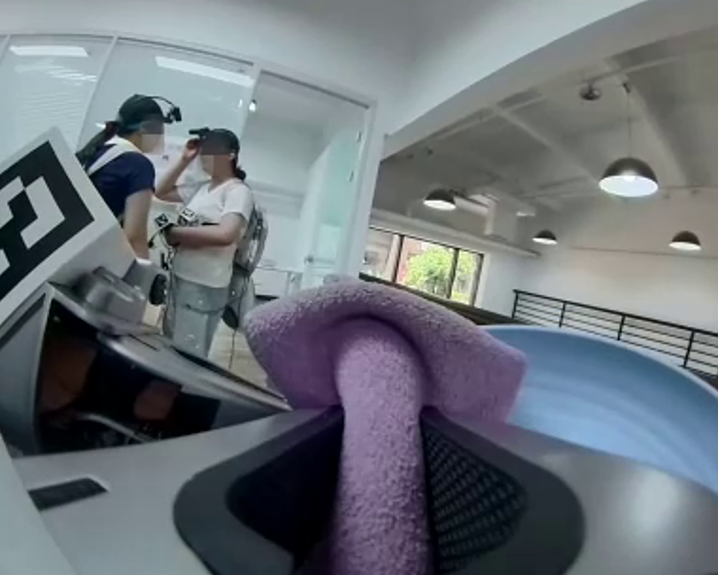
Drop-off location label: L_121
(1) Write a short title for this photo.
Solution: Gripper's View of a Bright Loft Room
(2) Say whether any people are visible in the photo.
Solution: Yes, there are people.
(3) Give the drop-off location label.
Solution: The drop-off location label is L_121.
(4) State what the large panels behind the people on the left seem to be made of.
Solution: The panels seem to be made of glass.
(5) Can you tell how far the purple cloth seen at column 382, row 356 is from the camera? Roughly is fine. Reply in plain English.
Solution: About 0.1m from the camera.
